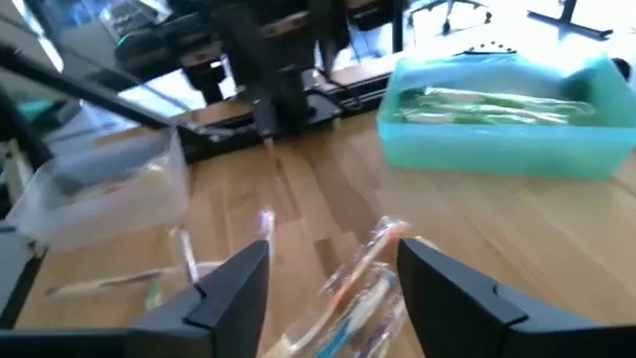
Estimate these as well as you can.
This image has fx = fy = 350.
What is the two-direction offset between the gripper axis and the toothbrush at column 355, row 320, in centimetres? Roughly is fine. Say it as you would aloud.
Three centimetres to the right; fourteen centimetres down.
Estimate the distance from the fingertips to the light teal bin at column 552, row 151. In centimetres, please. Roughly is fine. Say it as you would aloud.
Thirty-five centimetres.
From the tips of the fingers, how far forward along the approach axis is the toothbrush at column 355, row 320, in centimetres? Roughly is fine. Say it as you would aloud.
Fourteen centimetres.
